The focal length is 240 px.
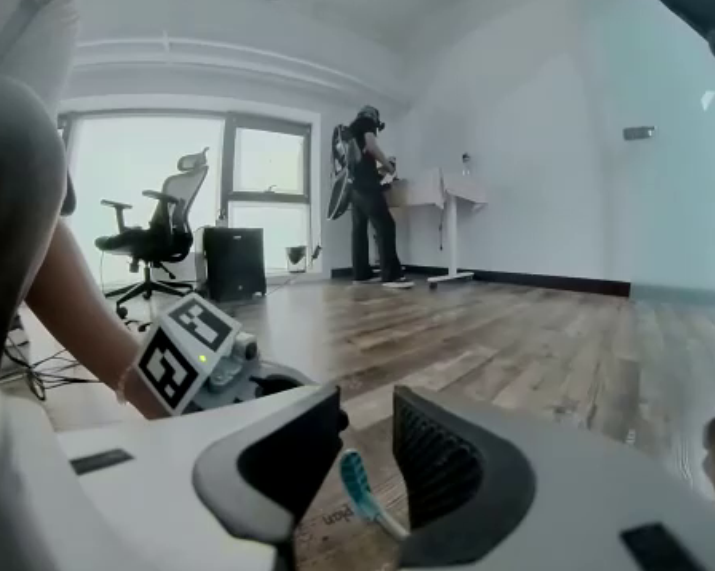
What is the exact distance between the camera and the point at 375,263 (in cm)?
280.5

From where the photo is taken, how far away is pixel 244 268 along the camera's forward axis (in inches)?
64.15

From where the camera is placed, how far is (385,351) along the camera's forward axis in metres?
0.741

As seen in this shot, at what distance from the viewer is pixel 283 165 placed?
246.9cm

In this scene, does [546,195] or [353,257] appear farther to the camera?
[353,257]

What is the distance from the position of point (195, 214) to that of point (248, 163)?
76.0 centimetres

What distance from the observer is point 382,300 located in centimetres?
144.7

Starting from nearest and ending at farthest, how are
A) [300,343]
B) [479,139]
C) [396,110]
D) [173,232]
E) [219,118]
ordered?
1. [300,343]
2. [173,232]
3. [479,139]
4. [219,118]
5. [396,110]

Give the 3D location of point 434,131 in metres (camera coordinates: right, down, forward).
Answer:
(0.804, -1.630, 2.182)

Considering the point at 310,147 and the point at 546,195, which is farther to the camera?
the point at 310,147

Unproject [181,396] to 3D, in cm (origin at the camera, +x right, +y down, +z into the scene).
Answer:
(-13.5, 8.6, 15.6)

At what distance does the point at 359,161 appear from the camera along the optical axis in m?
1.904

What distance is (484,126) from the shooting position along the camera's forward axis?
170.4cm

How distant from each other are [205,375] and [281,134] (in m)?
2.945

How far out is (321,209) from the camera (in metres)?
2.444

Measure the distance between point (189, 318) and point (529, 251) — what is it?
6.816 feet

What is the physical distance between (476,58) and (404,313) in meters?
2.485

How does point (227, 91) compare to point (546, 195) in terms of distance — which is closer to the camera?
point (546, 195)

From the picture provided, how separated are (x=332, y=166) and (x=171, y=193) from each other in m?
1.442

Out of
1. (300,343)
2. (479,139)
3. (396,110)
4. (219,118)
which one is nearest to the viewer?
(300,343)

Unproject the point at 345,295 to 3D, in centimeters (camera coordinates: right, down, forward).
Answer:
(-8.3, 7.2, 165.1)

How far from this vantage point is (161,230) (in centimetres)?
135.2

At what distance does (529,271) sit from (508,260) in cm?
20.2
